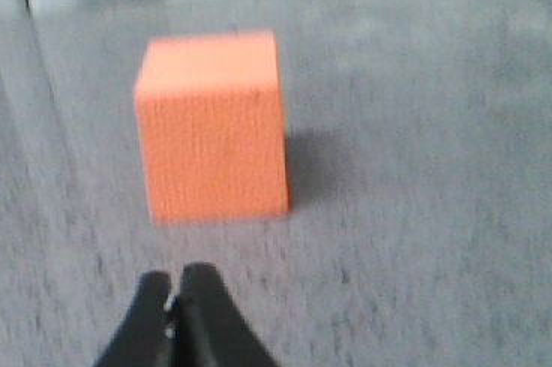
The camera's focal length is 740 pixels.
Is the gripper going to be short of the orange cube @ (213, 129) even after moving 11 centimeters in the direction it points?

Yes.

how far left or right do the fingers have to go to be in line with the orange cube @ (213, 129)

Right by 1.1 centimeters.

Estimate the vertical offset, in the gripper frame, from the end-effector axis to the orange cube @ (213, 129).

Down by 3.8 centimeters.

